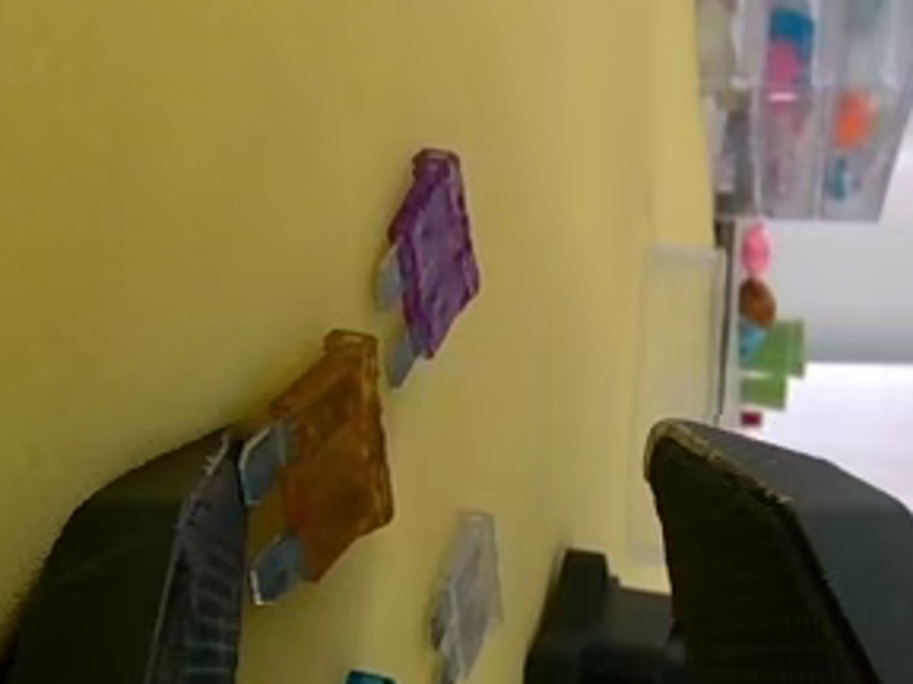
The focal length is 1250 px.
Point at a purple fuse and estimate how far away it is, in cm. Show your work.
Pixel: (429, 277)
Edges: (427, 150), (427, 356)
Size in the image = 356 - 150 = 206 px
Real size ≈ 2.2 cm
Depth = focal length * real size / size in the image = 1250 * 2.2 / 206 = 13.3 cm
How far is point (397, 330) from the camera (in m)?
0.135
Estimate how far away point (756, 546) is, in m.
0.076
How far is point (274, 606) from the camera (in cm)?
10.9
